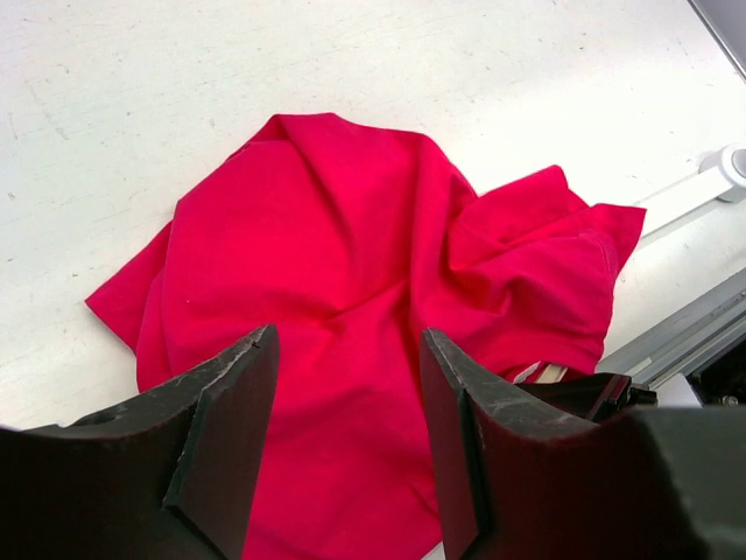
Operator: Please find the distance between the red cloth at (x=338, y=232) and the gripper's fingertips. I need it in inches. Tell me briefly.
Robot: I'd put it at 9.1 inches.
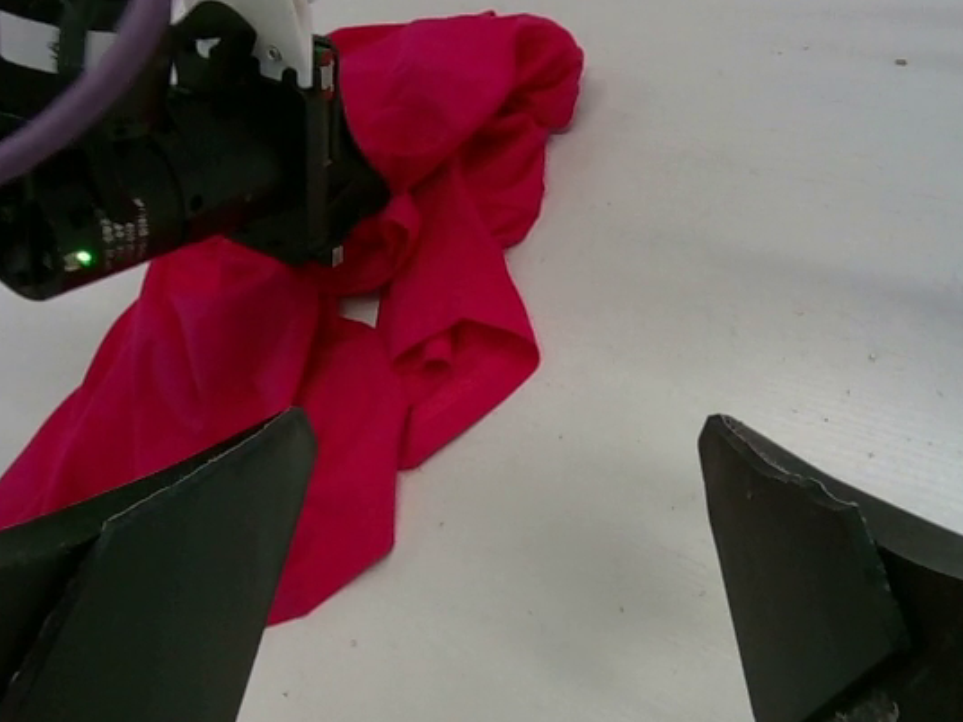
Operator: Please find the distance between the red cloth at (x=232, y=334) and the gripper's fingertips. I need it in inches. Tell me briefly.
Robot: I'd put it at 11.6 inches.
